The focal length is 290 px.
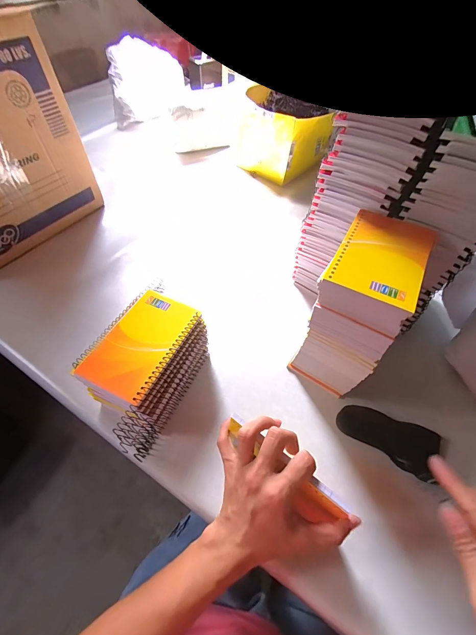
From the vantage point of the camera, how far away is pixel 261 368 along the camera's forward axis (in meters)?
0.424

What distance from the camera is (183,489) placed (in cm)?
32.2

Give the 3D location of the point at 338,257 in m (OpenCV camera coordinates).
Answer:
(0.098, -0.058, 0.284)

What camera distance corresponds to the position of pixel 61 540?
0.939m

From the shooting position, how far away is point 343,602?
0.273 meters

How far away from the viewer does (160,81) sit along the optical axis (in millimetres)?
836

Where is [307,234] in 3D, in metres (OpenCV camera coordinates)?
(0.103, -0.122, 0.431)

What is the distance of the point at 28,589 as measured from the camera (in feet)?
2.855

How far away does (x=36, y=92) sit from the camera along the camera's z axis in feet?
1.410

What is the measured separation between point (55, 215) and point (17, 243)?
8.5cm

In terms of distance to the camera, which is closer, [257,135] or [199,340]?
[199,340]

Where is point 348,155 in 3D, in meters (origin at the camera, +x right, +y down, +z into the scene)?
(0.121, -0.178, 0.320)

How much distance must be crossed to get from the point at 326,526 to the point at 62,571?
107.1cm

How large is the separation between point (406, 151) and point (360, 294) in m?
0.156

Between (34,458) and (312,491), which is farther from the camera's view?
(34,458)

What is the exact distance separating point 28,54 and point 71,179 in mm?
173

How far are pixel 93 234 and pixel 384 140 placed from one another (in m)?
0.513

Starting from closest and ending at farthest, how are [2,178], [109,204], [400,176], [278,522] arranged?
[278,522]
[400,176]
[2,178]
[109,204]

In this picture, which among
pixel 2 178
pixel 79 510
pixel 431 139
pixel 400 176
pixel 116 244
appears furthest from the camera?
pixel 79 510

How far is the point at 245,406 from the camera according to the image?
0.385 meters

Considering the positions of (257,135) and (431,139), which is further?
(257,135)

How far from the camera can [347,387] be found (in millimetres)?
366

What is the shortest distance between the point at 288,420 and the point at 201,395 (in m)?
0.117
